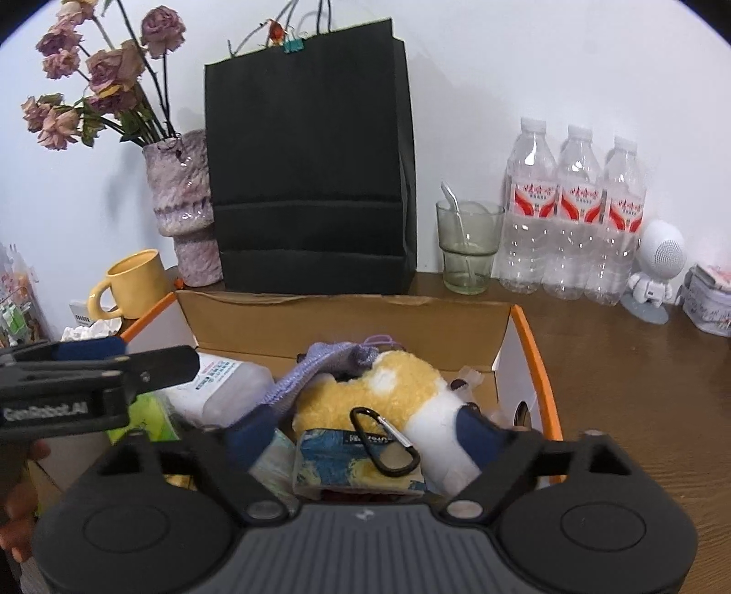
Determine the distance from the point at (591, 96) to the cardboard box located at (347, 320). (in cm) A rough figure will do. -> 42 centimetres
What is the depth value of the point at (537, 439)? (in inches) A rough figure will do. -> 3 inches
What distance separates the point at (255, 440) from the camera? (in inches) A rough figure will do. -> 4 inches
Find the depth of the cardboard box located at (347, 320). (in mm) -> 292 millimetres
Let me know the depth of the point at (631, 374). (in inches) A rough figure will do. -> 11 inches
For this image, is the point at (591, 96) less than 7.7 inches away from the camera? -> nope
